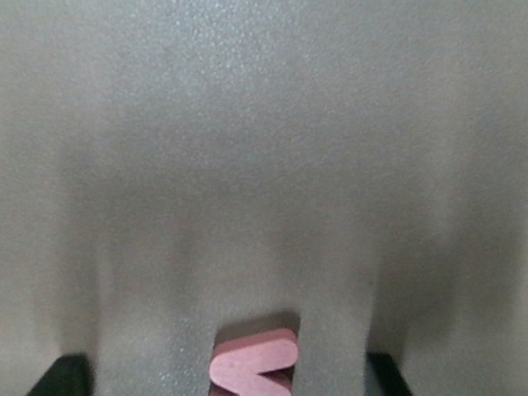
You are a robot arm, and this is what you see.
what in-plane offset gets the end effector aligned with the pink zigzag letter near x=239, y=361 in the wrist cam view
In m, please. 0.005m to the right, 0.012m up
